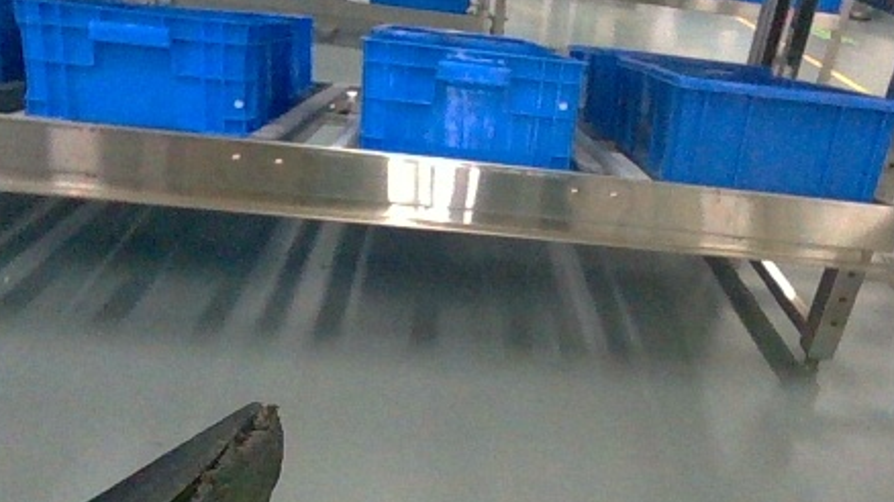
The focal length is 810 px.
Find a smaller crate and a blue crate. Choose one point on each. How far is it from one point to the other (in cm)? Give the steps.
Smaller crate: at (103, 64), depth ≈ 117.8 cm
Blue crate: at (752, 131), depth ≈ 121.1 cm
Offset in the image plane ≈ 96.2 cm
Depth offset = 121.1 - 117.8 = 3.3 cm
Straight-line distance = √(offset in the image plane² + depth offset²) = √(96.2² + 3.3²) = 96.3 cm
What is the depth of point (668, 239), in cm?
118.3
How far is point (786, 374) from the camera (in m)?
1.569
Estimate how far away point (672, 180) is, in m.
1.237
